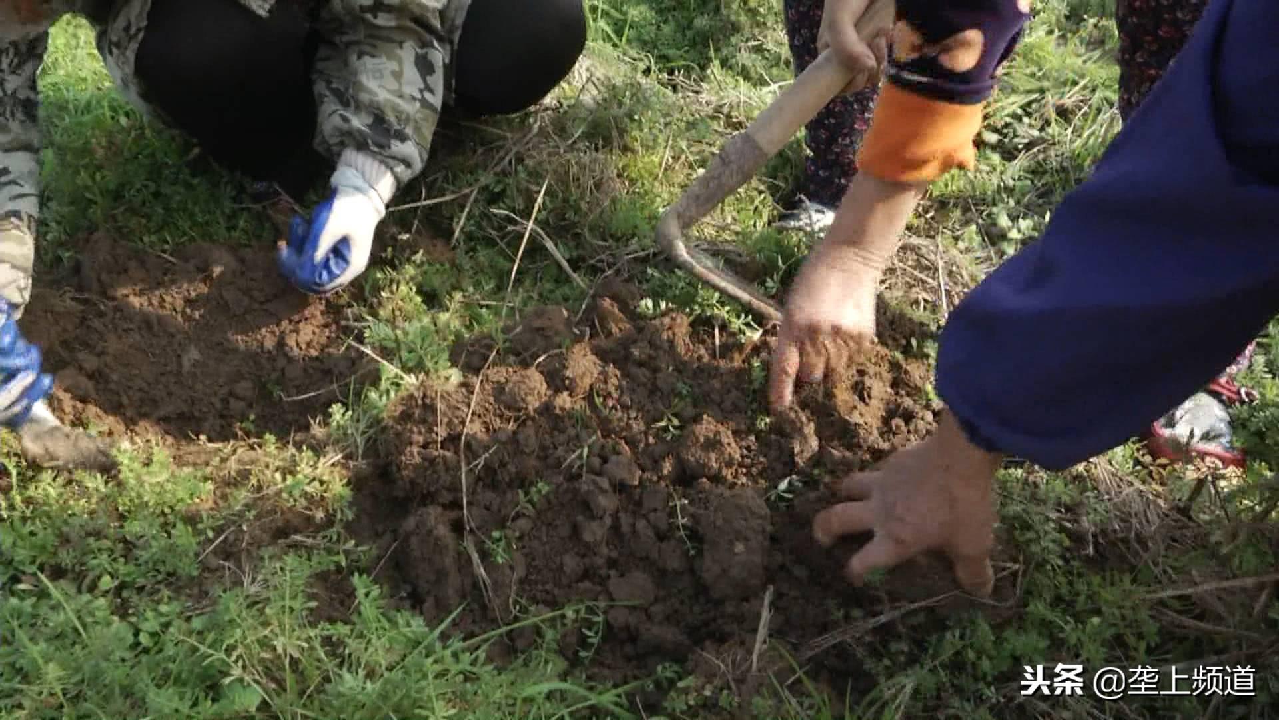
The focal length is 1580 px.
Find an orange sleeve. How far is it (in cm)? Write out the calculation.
Location: (918, 137)
Endpoints: (862, 144), (980, 129)
Apparent span = √((980 - 862)² + (144 - 129)²) = 119 px
Physical span ≈ 9.8 cm
Depth = focal length · physical span / apparent span = 1580 · 9.8 / 119 = 130.1 cm
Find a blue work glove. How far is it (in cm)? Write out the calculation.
Location: (338, 229)
Endpoints: (301, 290), (379, 163)
Apparent span = √((379 - 301)² + (290 - 163)²) = 149 px
Physical span ≈ 13.5 cm
Depth = focal length · physical span / apparent span = 1580 · 13.5 / 149 = 143.2 cm
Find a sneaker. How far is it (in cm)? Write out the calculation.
Location: (1205, 421)
Endpoints: (1168, 459), (1255, 343)
Apparent span = √((1255 - 1168)² + (459 - 343)²) = 145 px
Physical span ≈ 13.1 cm
Depth = focal length · physical span / apparent span = 1580 · 13.1 / 145 = 142.7 cm
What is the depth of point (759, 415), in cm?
136.0
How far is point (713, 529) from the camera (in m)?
1.266
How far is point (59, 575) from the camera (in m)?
1.272
